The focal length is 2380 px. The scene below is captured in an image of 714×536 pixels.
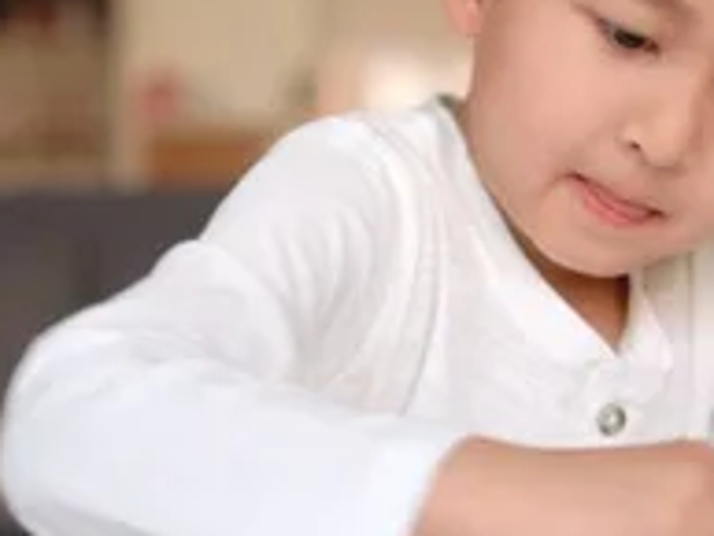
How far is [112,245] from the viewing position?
2408 mm

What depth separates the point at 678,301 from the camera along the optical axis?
39.7 inches

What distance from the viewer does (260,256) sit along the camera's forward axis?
2.68 feet

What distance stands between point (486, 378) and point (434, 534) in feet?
1.32

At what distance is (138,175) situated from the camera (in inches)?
185

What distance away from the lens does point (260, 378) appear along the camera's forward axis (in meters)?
0.69

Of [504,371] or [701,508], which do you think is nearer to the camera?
[701,508]

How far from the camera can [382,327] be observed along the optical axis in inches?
37.5

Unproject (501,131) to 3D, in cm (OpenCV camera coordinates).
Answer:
(6, -5, 92)

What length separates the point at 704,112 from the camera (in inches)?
32.2

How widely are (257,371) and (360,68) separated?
3769mm

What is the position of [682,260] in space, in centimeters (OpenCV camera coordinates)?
(14, 0, 101)

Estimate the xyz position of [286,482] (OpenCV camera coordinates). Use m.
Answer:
(-0.02, 0.05, 0.58)

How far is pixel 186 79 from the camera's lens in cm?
470

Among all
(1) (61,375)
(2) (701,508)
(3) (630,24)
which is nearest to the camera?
(2) (701,508)

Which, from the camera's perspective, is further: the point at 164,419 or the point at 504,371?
the point at 504,371

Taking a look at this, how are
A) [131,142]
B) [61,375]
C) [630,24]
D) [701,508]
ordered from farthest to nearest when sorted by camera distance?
[131,142]
[630,24]
[61,375]
[701,508]

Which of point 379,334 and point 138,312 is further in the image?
point 379,334

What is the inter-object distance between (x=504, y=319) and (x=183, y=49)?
150 inches

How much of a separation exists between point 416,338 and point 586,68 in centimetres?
16

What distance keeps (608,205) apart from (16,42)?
17.6 ft

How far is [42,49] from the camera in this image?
6126mm
